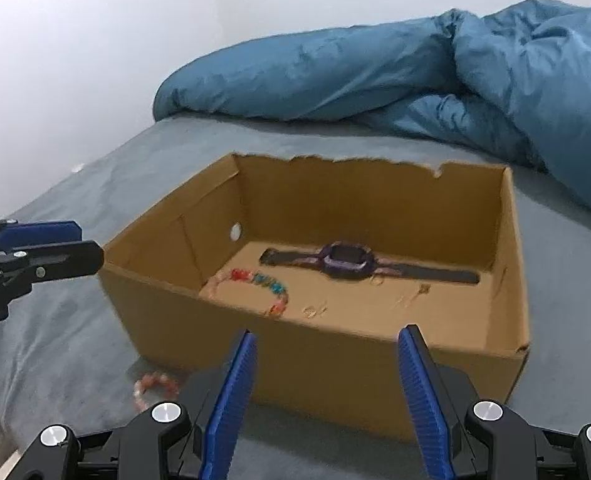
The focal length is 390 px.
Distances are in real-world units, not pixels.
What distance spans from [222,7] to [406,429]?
239.6 cm

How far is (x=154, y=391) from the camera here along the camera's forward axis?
0.292m

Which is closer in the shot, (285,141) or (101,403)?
(101,403)

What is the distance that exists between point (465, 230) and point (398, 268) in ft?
0.255

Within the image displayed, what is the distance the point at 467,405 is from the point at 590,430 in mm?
31

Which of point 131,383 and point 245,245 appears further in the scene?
point 245,245

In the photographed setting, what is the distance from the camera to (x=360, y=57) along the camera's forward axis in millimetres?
664

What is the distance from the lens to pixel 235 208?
0.445m

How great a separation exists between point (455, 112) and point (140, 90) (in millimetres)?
1594

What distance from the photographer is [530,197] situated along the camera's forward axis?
0.468 metres

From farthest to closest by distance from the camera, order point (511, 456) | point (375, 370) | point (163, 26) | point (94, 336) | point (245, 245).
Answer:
point (163, 26) → point (245, 245) → point (94, 336) → point (375, 370) → point (511, 456)

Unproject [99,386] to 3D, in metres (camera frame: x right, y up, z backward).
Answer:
(-0.179, -0.130, -0.298)

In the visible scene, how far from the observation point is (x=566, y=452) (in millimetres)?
60

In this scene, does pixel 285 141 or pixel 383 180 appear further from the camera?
pixel 285 141

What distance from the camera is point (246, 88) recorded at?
817 millimetres

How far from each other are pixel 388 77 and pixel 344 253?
0.439m

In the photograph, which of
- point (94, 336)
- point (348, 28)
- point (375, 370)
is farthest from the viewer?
point (348, 28)

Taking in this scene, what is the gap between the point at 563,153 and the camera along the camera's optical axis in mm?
386

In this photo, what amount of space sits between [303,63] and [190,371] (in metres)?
0.644

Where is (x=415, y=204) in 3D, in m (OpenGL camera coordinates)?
(0.116, 0.035, -0.361)

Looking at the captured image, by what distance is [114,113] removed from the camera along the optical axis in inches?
63.10

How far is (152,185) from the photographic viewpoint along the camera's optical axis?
2.159 feet

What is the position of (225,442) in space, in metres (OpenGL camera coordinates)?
(-0.017, -0.045, -0.077)
